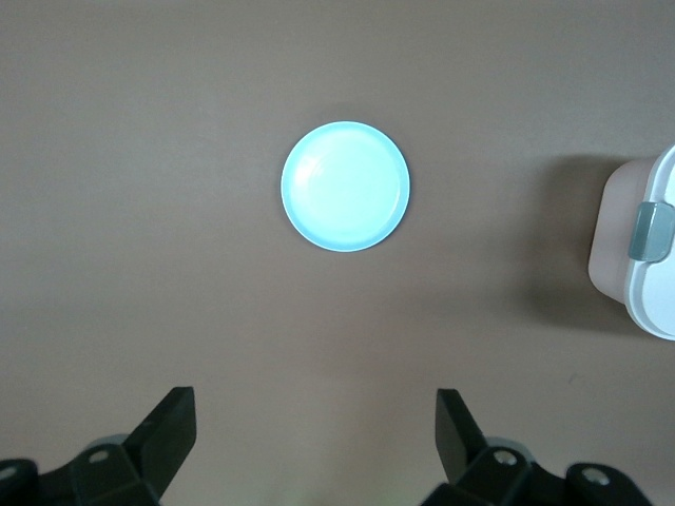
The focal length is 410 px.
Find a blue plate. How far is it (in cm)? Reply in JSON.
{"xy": [345, 179], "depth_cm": 59.9}
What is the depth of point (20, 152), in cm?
62.2
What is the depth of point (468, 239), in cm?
60.9
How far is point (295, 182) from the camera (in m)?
0.600
